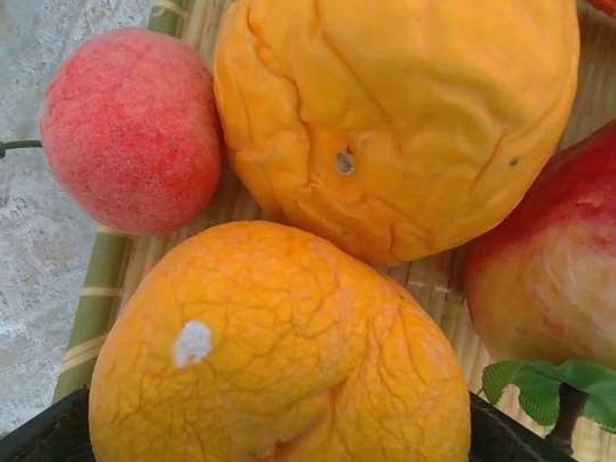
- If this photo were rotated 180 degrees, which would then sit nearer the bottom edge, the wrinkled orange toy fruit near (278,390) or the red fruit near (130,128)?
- The red fruit.
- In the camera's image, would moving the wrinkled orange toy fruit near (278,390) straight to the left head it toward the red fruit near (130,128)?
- Yes.
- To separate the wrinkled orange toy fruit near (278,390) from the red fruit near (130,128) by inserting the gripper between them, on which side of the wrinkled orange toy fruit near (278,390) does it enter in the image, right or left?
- Left.
